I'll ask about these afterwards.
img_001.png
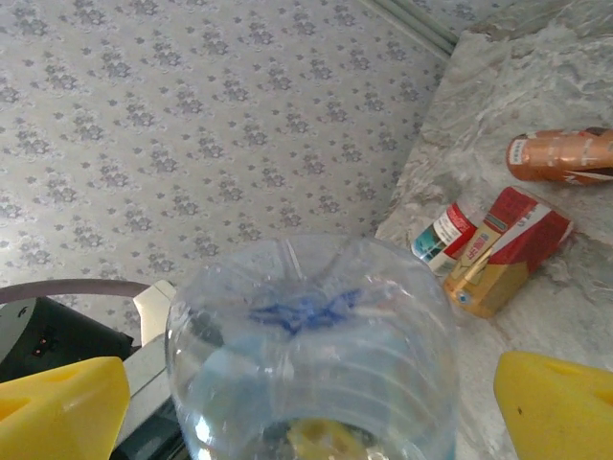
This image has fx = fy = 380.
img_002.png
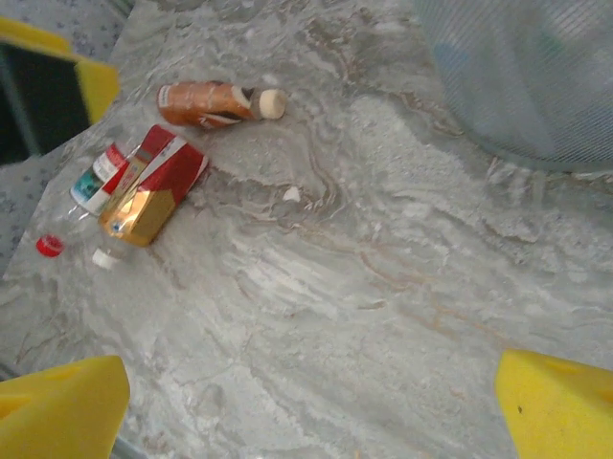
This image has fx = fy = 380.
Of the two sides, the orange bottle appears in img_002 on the left.
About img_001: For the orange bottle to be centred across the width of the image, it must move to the left.
